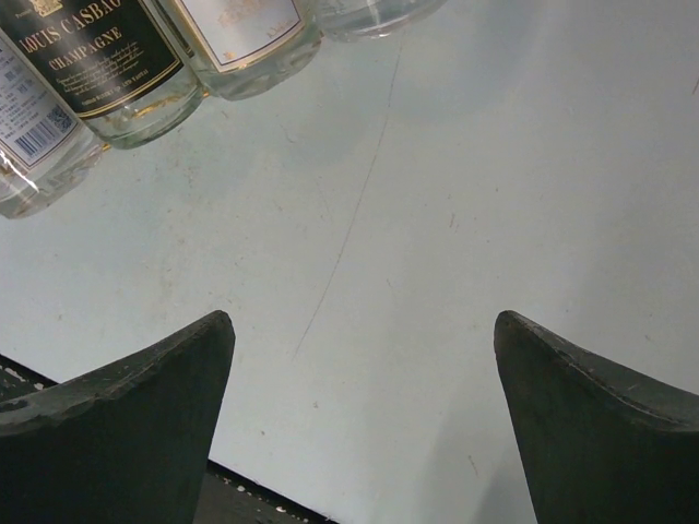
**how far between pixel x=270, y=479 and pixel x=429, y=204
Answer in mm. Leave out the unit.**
231

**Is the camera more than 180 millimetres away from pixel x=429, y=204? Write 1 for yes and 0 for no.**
1

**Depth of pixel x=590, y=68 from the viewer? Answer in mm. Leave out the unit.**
321

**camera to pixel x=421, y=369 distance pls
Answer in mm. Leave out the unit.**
331

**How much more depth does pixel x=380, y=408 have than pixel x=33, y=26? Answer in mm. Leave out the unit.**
77

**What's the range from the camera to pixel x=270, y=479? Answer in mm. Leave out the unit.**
344

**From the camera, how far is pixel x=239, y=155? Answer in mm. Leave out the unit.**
356

